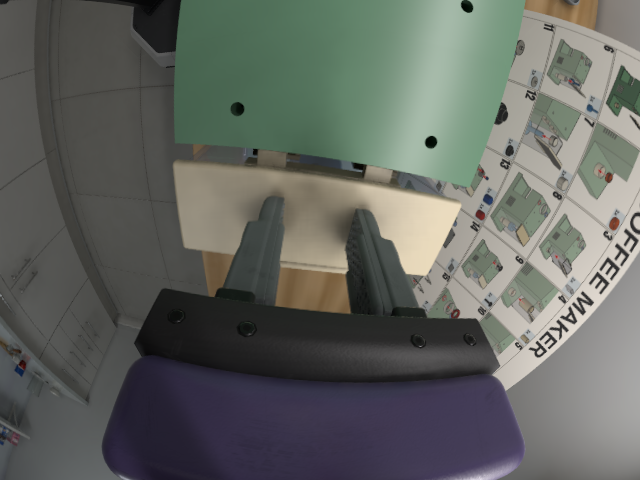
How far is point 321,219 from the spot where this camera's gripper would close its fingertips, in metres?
0.004

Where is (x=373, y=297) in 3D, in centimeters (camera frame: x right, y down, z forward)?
(1.9, 2.0, 9.2)

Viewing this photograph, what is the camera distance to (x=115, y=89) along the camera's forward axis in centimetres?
88.0

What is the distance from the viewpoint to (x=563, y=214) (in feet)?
0.603

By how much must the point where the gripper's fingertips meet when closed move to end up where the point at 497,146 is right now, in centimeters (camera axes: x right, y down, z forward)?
(19.0, -9.0, 7.9)

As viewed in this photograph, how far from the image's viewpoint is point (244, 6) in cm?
8.6

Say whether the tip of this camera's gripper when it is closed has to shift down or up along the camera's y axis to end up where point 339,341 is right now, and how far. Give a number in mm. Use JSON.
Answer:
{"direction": "down", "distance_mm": 33}

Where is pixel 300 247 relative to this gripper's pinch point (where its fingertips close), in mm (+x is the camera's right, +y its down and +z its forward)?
(-10, 14, 12)

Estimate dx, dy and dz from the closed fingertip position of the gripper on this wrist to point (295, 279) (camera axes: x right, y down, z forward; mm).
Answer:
(-42, 81, 333)

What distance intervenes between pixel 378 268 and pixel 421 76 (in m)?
0.093

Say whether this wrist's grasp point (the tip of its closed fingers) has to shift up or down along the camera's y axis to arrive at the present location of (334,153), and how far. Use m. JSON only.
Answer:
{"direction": "up", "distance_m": 0.035}

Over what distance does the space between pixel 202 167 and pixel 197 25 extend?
7.5cm

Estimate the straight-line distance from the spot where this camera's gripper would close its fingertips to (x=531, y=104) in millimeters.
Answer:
247

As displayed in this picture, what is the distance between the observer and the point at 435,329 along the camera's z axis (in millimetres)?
68

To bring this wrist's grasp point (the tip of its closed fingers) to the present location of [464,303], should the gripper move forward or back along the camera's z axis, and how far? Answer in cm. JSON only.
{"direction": "forward", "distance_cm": 15.0}

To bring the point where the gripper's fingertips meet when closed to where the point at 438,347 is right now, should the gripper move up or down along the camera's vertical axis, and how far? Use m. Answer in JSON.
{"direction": "down", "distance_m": 0.037}

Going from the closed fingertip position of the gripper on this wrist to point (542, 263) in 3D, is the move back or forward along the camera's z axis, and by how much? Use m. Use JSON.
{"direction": "forward", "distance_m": 0.057}

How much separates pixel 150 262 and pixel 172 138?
0.870 m

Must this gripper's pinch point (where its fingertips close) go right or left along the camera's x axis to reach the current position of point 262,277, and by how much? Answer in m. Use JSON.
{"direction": "left", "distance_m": 0.017}

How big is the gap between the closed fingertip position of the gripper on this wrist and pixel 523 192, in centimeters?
22.2
